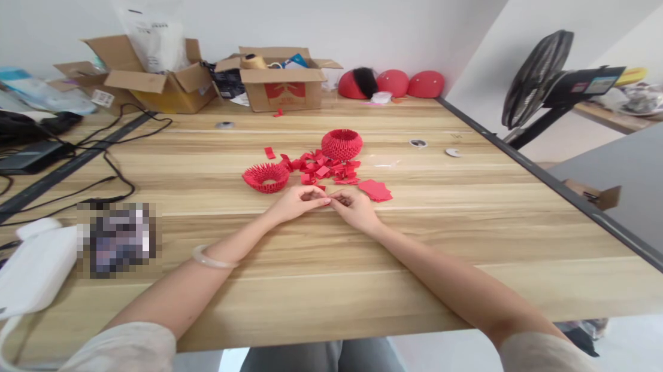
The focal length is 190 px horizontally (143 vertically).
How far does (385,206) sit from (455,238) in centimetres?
14.2

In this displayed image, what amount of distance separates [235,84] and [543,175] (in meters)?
1.091

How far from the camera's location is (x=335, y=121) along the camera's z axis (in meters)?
0.666

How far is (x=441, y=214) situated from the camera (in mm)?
385

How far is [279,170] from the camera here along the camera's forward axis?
41.6 centimetres

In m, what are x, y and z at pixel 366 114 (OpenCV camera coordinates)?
(0.140, -0.382, 0.734)

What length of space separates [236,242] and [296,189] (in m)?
0.140

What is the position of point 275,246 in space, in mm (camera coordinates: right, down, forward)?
(-96, 137, 324)

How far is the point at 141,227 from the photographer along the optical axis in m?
0.350

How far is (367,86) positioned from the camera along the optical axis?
2.473 ft

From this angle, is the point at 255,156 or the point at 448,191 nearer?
the point at 448,191

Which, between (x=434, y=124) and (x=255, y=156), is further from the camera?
(x=434, y=124)

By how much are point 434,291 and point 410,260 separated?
0.190ft

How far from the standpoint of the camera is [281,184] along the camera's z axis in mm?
383

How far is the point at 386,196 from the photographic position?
41.0 cm

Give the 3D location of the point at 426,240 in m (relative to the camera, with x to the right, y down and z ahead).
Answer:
(0.173, 0.130, 0.344)

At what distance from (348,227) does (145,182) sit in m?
0.472

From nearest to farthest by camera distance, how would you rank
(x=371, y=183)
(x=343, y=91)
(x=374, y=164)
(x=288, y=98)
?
(x=371, y=183) → (x=374, y=164) → (x=288, y=98) → (x=343, y=91)

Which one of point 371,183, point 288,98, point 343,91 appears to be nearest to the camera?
point 371,183

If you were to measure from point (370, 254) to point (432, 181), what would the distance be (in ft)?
0.916

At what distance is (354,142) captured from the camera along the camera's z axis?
43.7 centimetres

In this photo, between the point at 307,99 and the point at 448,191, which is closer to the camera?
the point at 448,191

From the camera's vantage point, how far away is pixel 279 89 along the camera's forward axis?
61.4 cm
